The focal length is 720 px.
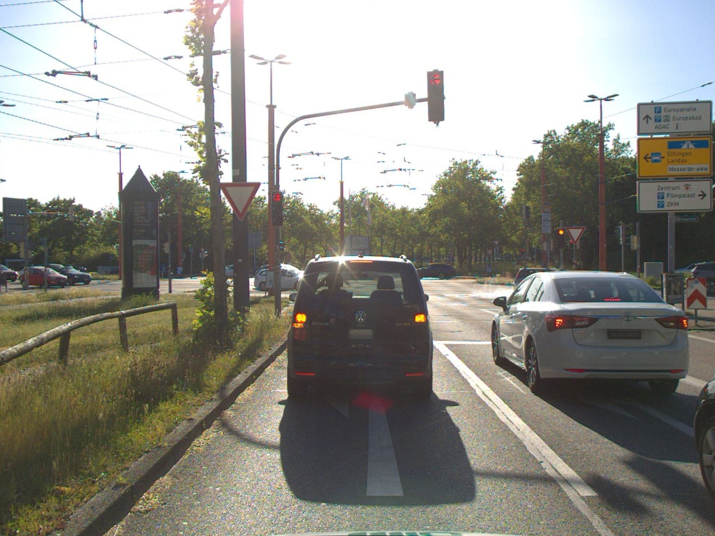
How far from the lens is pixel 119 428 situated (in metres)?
6.03

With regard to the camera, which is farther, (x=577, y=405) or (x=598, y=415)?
(x=577, y=405)

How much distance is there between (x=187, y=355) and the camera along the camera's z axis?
9.78 m

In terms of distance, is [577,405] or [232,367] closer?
[577,405]

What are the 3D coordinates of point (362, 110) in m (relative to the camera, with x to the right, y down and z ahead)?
(0.13, -3.66, 17.54)

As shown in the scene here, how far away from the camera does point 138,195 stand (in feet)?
97.5

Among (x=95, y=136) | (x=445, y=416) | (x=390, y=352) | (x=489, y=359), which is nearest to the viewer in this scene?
(x=445, y=416)

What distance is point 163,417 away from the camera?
6593mm

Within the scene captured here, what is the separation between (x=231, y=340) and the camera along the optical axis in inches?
479

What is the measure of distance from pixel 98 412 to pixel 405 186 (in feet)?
101

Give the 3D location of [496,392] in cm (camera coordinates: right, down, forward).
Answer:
(171, 146, 887)

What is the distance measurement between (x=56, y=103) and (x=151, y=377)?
55.3 feet

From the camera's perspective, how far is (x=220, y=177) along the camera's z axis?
12.5 meters

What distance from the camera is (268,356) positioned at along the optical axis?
1120cm

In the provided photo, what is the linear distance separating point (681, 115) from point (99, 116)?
17.8 meters

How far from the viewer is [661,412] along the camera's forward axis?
7665 millimetres

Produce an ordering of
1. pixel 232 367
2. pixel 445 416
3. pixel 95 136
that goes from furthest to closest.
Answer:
pixel 95 136
pixel 232 367
pixel 445 416

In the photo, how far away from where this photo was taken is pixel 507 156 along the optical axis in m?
34.4

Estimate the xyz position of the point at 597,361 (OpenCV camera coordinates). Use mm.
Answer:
(2694, 998, 8065)

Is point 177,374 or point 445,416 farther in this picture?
point 177,374

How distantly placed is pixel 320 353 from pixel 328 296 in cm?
172

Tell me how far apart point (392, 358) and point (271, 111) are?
111ft

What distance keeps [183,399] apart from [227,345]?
409cm
